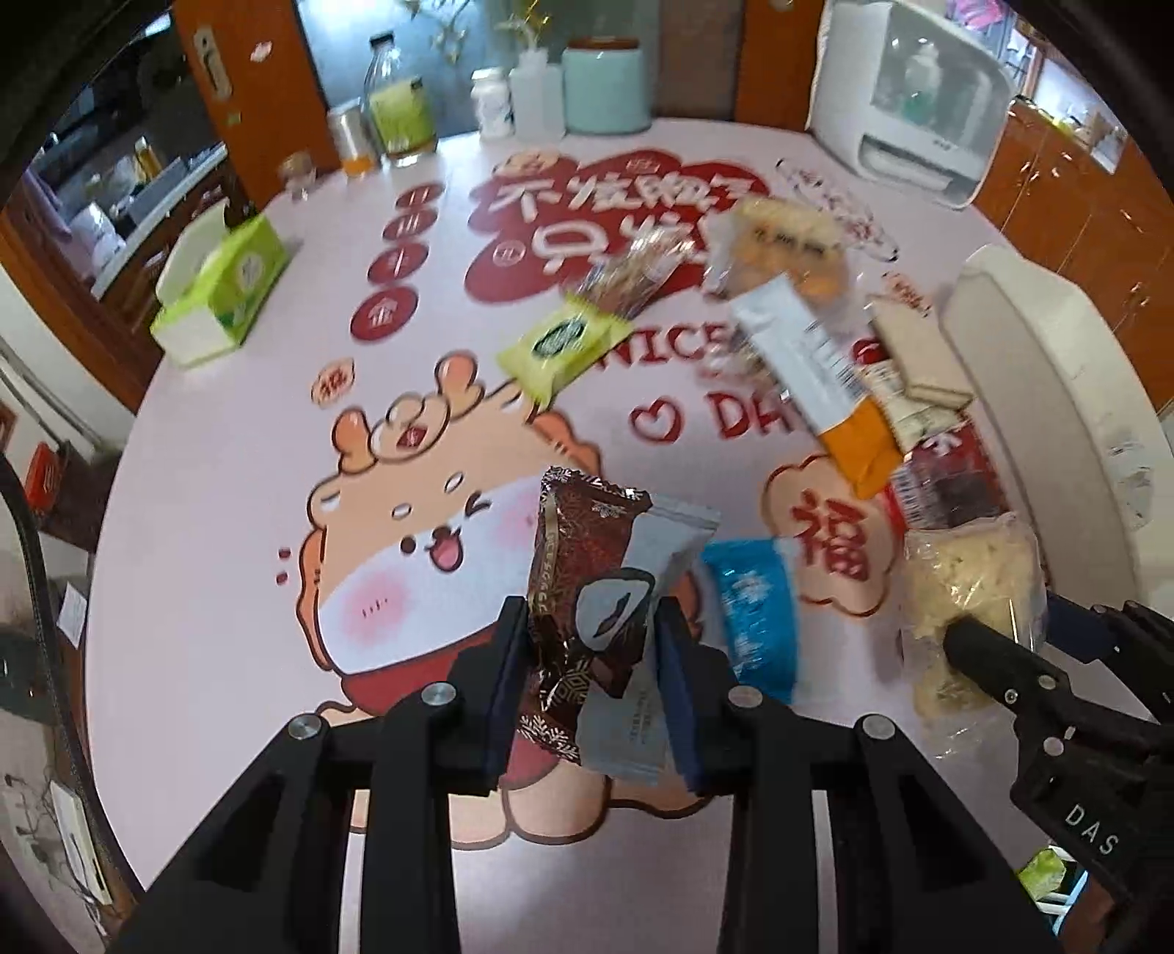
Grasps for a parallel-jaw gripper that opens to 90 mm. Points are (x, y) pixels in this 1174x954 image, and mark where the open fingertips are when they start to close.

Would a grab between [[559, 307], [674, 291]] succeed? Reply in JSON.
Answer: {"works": false, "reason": "finger_hits_object"}

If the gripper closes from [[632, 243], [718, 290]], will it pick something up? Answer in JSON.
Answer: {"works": false, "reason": "slips"}

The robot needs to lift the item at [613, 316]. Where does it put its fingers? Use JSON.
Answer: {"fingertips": [[543, 310], [615, 361]]}

